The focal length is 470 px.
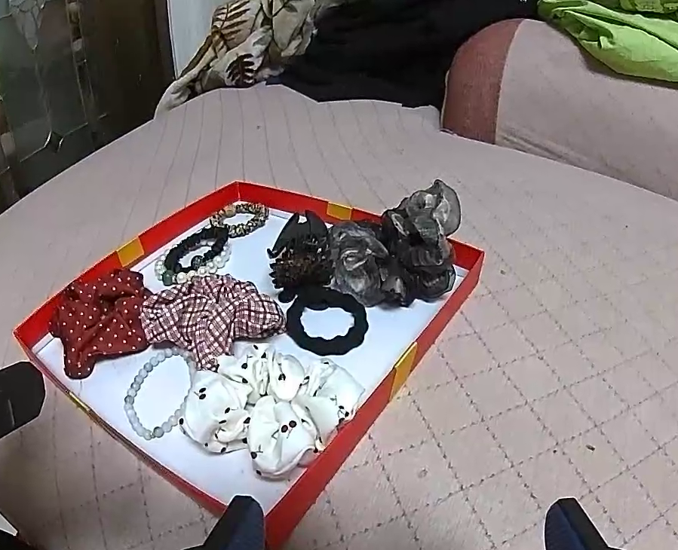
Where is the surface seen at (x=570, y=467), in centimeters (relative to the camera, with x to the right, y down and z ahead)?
(12.9, 10.4, 22.0)

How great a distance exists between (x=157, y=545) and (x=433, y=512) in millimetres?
147

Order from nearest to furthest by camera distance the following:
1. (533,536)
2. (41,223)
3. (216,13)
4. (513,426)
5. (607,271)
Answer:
(533,536) < (513,426) < (607,271) < (41,223) < (216,13)

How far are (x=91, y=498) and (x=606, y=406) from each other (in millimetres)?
328

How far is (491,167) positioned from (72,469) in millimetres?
558

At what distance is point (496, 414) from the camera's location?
10.10 inches

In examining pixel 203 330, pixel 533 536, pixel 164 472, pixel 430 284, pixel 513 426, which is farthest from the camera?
pixel 430 284

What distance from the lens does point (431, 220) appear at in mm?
313

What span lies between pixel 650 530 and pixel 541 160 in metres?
0.544

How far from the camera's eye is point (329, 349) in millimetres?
292

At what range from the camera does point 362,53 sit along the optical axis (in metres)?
0.772

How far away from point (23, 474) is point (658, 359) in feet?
1.530

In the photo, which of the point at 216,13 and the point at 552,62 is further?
the point at 216,13

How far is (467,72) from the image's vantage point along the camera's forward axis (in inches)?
26.96

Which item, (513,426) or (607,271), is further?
(607,271)

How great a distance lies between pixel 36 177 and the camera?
3.148 ft

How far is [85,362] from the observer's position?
28.3cm

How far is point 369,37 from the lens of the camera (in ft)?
2.522

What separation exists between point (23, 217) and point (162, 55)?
0.799 m

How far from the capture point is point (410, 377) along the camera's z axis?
285mm

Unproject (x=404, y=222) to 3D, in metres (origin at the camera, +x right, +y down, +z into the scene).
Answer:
(0.047, -0.039, 0.338)

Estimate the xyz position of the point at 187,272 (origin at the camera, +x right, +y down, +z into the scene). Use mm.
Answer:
(-122, -6, 364)

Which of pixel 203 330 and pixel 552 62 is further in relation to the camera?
pixel 552 62
